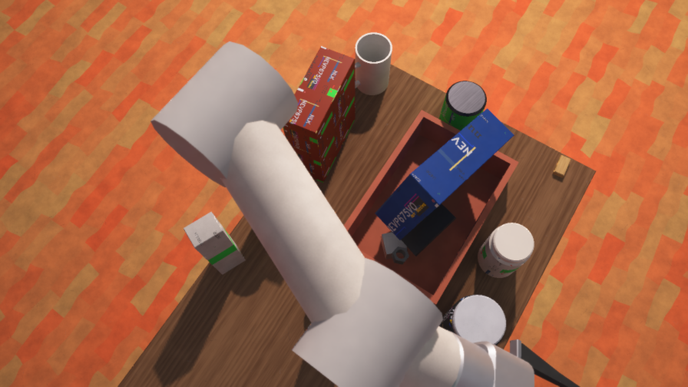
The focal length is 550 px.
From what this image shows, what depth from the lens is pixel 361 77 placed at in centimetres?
107.5

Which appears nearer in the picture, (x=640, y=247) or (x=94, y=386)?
(x=94, y=386)

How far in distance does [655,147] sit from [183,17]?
1.92 metres

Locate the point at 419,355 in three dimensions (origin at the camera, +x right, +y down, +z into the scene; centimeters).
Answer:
(5.5, 11.9, 39.9)

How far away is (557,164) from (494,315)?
0.37m

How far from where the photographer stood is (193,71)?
2184 mm

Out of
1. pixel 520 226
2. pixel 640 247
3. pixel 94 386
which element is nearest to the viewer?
pixel 520 226

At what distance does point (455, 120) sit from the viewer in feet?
3.28

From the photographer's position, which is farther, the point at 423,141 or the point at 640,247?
the point at 640,247

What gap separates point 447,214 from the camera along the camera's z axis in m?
0.94

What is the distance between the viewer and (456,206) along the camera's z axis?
1027mm

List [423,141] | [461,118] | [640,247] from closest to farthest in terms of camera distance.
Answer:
1. [461,118]
2. [423,141]
3. [640,247]

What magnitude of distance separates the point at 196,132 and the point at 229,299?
63.5 cm

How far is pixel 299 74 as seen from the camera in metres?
2.17

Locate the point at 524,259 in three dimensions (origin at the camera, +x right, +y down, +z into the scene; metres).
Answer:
(0.288, 0.105, 0.874)

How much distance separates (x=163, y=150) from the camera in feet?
6.76

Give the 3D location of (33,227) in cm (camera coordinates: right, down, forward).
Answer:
(-111.4, 12.3, 196.2)

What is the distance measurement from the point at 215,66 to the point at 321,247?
0.16 meters

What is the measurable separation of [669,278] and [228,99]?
1.91m

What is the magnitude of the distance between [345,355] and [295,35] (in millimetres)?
2021

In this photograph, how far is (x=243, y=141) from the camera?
40.6cm

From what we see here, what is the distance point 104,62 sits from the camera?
2.21m
